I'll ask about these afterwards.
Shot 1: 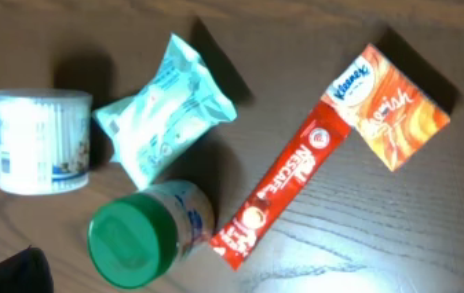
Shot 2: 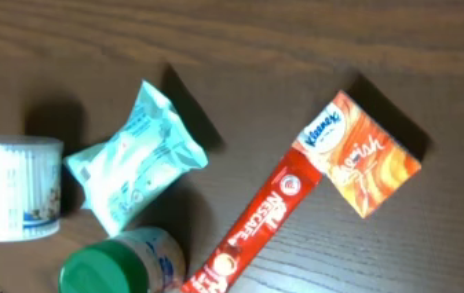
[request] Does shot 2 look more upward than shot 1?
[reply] yes
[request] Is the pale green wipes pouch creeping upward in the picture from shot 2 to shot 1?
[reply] yes
